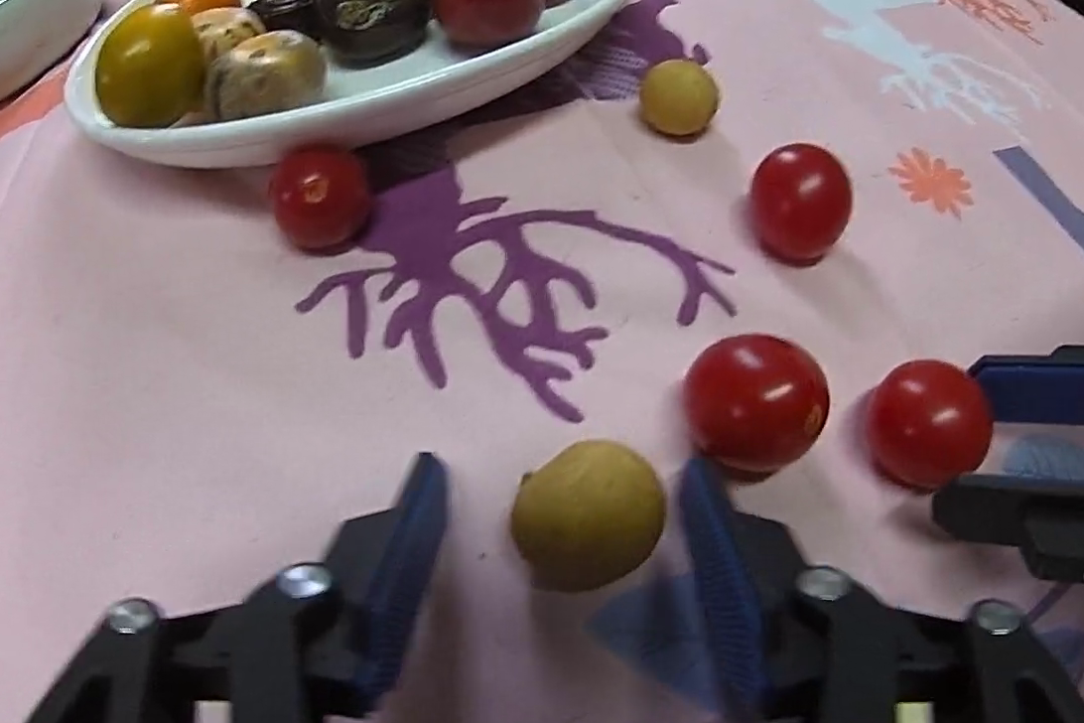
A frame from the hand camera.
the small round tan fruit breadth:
0.029 metres
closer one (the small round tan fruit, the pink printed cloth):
The small round tan fruit
